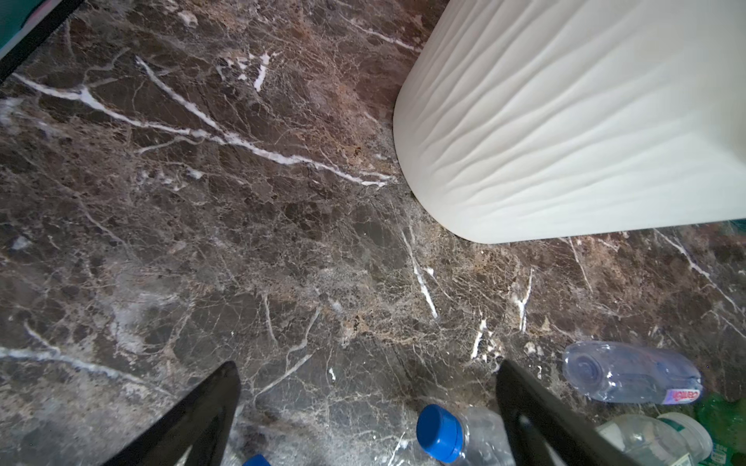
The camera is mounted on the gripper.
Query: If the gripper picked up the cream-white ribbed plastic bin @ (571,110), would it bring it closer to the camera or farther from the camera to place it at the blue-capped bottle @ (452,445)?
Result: farther
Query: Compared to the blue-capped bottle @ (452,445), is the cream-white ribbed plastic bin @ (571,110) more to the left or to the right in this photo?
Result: right
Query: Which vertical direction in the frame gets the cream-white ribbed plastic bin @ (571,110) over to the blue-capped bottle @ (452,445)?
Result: down
